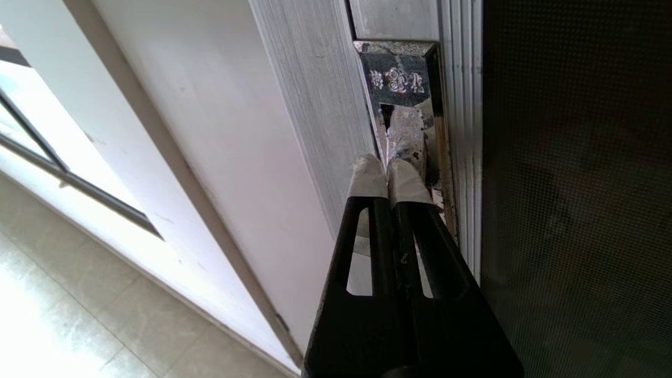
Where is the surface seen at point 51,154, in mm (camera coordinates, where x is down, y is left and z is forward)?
(-170, 1392, 2019)

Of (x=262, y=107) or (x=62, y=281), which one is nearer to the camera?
(x=262, y=107)

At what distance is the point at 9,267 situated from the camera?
2.468m

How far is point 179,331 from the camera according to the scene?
1.850 metres

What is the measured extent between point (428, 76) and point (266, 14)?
6.2 centimetres

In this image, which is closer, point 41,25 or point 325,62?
point 325,62

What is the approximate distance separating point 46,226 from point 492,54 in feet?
10.440

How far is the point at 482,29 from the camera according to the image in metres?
0.098

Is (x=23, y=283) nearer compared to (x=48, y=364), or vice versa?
(x=48, y=364)

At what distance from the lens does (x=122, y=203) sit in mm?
1737

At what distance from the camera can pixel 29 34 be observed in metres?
0.865

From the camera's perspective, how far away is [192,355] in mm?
1757

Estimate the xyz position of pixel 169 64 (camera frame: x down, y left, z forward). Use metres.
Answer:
(-0.203, 0.271, 0.669)

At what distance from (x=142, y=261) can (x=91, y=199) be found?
366 millimetres

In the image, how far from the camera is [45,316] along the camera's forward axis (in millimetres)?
2134

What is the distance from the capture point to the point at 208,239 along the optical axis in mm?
1052

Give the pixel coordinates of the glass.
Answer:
[607,199]

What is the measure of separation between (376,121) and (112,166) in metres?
1.200
